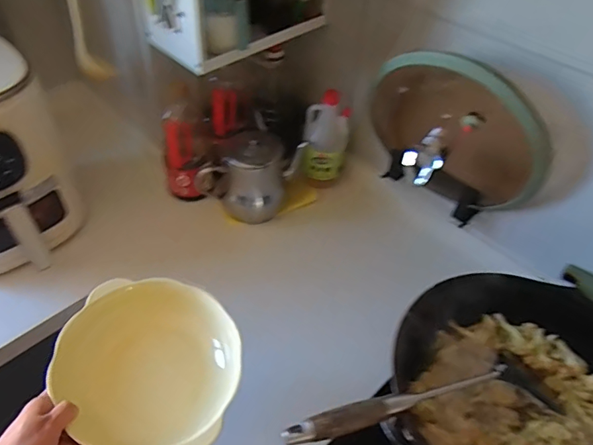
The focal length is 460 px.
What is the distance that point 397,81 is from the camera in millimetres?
841

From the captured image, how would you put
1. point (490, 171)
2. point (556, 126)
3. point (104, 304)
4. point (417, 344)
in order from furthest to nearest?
1. point (490, 171)
2. point (556, 126)
3. point (417, 344)
4. point (104, 304)

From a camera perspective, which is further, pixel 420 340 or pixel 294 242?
pixel 294 242

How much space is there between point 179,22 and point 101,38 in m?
0.236

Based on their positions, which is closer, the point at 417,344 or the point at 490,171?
the point at 417,344

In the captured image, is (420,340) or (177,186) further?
(177,186)

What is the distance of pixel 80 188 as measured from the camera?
968 millimetres

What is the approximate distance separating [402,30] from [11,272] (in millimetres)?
824

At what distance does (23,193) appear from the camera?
715mm

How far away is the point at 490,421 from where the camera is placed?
2.012ft

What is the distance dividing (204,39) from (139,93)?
30.4 centimetres

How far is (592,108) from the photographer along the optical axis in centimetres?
80.4

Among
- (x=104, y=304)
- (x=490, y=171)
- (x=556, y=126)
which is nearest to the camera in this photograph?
(x=104, y=304)

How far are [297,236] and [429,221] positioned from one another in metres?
0.252

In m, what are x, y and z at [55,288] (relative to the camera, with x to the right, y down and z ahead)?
(-0.415, 0.113, 0.766)

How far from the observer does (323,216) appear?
921 mm

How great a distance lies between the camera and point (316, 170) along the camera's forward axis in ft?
3.171

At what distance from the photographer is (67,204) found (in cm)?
81.2

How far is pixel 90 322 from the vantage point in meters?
0.559

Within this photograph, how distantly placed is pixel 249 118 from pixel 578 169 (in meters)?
0.578

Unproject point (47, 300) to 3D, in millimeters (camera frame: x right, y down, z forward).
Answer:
(-424, 132, 755)

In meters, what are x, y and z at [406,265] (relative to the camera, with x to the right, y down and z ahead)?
(0.204, 0.079, 0.891)

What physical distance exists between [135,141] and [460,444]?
829 mm
